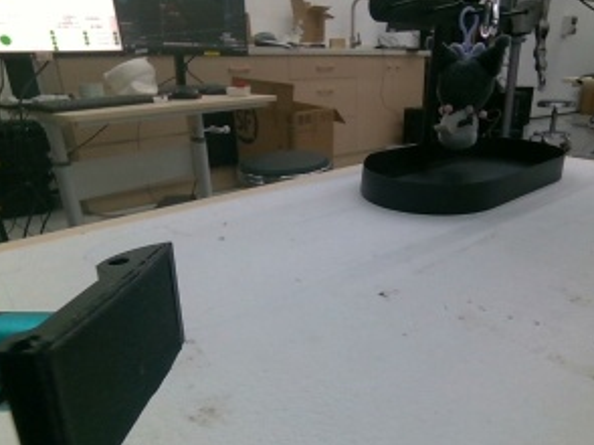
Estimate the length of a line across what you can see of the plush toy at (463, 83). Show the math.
Real size ≈ 12.1 cm
Edges: (445, 146), (475, 45)
Size in the image = √((475 - 445)² + (146 - 45)²) = 105 px
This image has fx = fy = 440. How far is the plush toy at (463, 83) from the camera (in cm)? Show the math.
Depth = focal length · real size / size in the image = 440 · 12.1 / 105 = 50.7 cm
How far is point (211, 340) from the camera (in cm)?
23.1
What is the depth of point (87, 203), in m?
2.062
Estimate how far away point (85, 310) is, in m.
0.061
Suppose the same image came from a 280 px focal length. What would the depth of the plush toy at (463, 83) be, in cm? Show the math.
Depth = focal length · real size / size in the image = 280 · 12.1 / 105 = 32.3 cm
